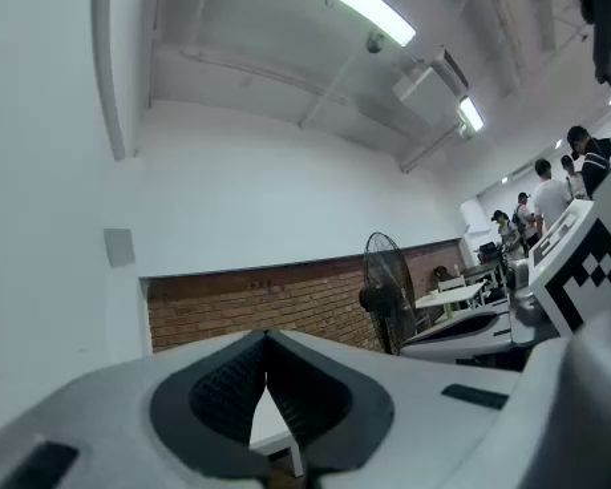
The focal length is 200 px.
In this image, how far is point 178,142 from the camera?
4.122ft

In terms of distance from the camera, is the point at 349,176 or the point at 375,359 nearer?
the point at 375,359

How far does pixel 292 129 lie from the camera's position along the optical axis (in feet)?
6.836

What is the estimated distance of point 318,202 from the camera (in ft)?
6.155

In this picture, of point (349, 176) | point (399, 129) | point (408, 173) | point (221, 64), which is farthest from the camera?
point (408, 173)

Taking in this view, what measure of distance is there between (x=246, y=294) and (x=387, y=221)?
1925mm

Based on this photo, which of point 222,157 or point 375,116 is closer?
point 222,157

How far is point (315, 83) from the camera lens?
72.97 inches

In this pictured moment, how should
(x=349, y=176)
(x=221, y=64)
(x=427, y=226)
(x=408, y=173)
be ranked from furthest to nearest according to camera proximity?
1. (x=408, y=173)
2. (x=427, y=226)
3. (x=349, y=176)
4. (x=221, y=64)

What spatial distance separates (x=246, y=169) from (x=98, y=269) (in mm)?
1274

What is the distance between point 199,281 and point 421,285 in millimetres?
2860

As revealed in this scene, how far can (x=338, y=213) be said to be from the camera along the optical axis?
198.5 cm

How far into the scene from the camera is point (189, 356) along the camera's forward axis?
0.071 meters

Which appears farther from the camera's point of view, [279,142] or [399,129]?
[399,129]

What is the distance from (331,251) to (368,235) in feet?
1.995

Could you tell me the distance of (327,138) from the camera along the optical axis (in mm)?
2405

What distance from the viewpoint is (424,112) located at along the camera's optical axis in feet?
7.289

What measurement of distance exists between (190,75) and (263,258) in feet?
6.049

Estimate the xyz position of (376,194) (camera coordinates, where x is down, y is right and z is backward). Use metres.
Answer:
(-0.632, 0.931, -2.559)

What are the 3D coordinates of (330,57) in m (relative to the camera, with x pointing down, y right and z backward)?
(-1.888, 0.343, -1.611)

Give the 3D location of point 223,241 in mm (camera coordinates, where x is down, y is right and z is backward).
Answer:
(-19, -539, -1252)

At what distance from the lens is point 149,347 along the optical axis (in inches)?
35.62

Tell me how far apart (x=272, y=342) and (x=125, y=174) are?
51.15 inches
